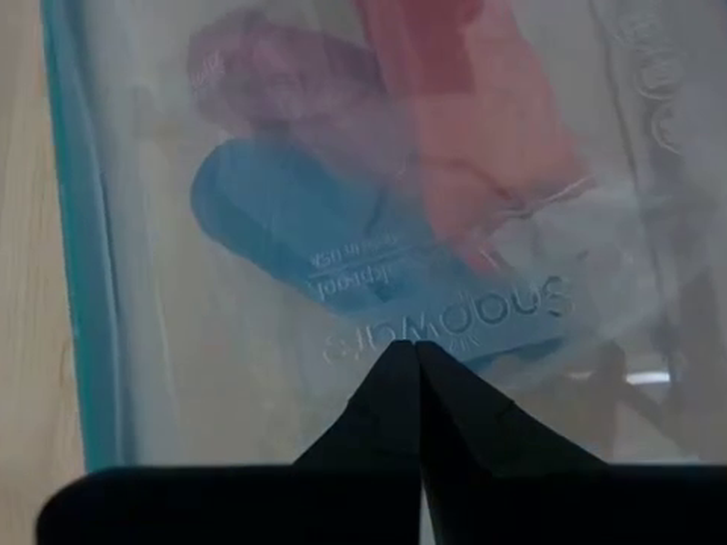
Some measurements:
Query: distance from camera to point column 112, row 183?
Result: Its depth is about 22.9 centimeters.
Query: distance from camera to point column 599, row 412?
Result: Its depth is about 16.0 centimeters.
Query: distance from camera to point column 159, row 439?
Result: Its depth is about 20.0 centimeters.
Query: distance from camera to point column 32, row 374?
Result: Its depth is about 21.5 centimeters.
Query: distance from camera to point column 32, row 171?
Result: Its depth is about 23.3 centimeters.
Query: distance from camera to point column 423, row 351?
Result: Its depth is about 9.8 centimeters.
